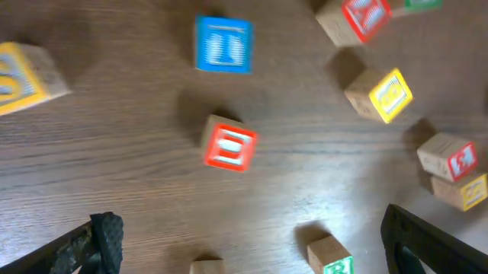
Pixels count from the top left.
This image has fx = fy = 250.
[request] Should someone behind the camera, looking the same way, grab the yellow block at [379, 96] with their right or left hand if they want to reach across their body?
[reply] left
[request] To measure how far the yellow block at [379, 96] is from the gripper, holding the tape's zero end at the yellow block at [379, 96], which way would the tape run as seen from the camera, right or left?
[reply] left
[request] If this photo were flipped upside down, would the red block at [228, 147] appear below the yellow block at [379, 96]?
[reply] no
